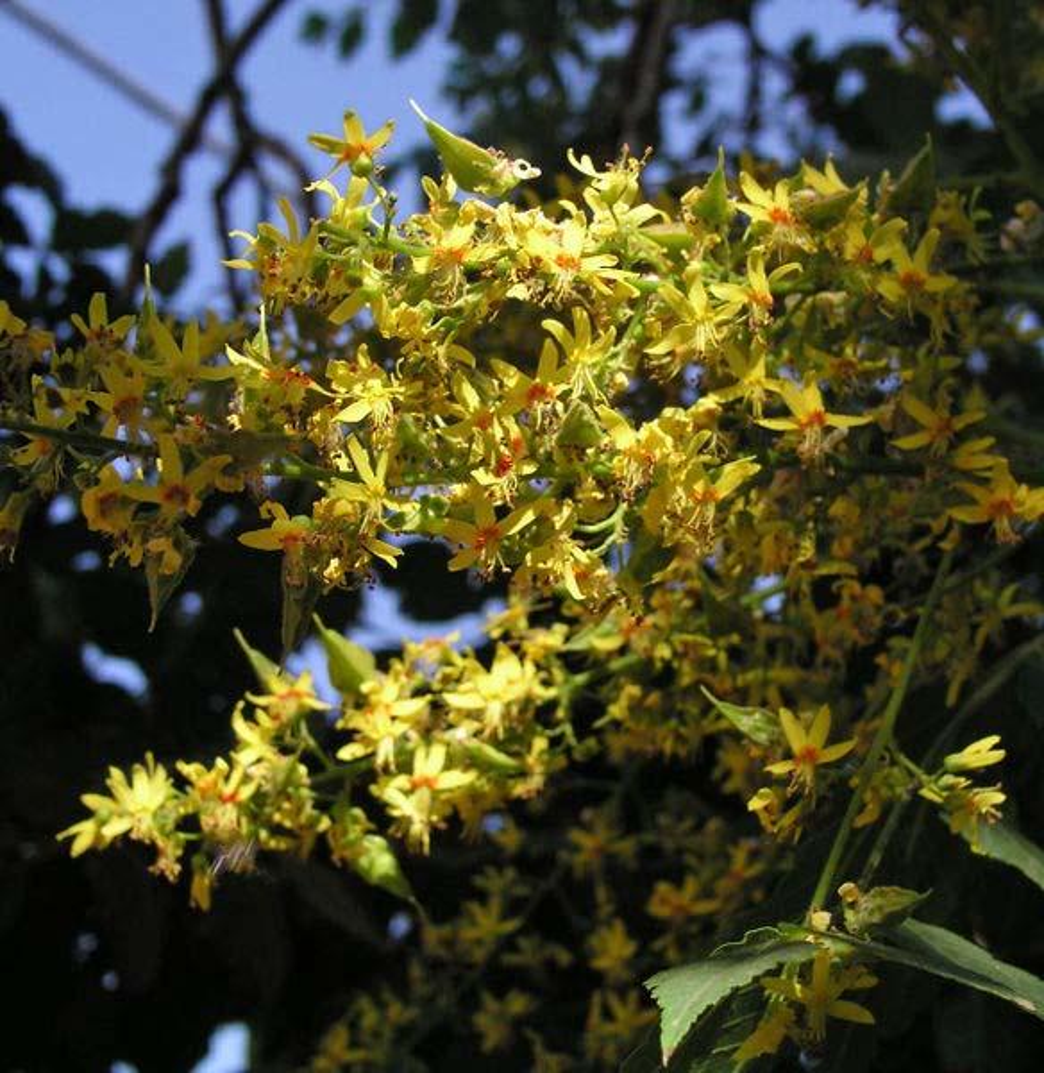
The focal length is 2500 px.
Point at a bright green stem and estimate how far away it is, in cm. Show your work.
Location: (880, 739)
Opposite edges: (812, 911), (951, 549)
Span in pixels = sqrt((951 - 812)**2 + (911 - 549)**2) = 388 px
Real span ~ 5.4 cm
Distance from the camera = focal length * real span / span in pixels = 2500 * 5.4 / 388 = 34.8 cm
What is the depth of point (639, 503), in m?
0.338
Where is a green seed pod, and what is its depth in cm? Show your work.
Location: (474, 161)
Opposite edges: (410, 102), (517, 185)
Span in pixels = sqrt((517 - 410)**2 + (185 - 102)**2) = 135 px
Real span ~ 1.8 cm
Distance from the camera = focal length * real span / span in pixels = 2500 * 1.8 / 135 = 33.3 cm
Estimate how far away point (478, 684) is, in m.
0.384
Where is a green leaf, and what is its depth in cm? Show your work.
Location: (717, 980)
Opposite edges: (660, 1020), (810, 943)
Span in pixels = sqrt((810 - 660)**2 + (1020 - 943)**2) = 169 px
Real span ~ 2.1 cm
Distance from the camera = focal length * real span / span in pixels = 2500 * 2.1 / 169 = 31.1 cm
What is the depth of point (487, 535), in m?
0.329
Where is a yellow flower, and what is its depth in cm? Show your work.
Location: (825, 993)
Opposite edges: (762, 986), (873, 986)
Span in pixels = 873 - 762 = 111 px
Real span ~ 1.5 cm
Distance from the camera = focal length * real span / span in pixels = 2500 * 1.5 / 111 = 33.8 cm
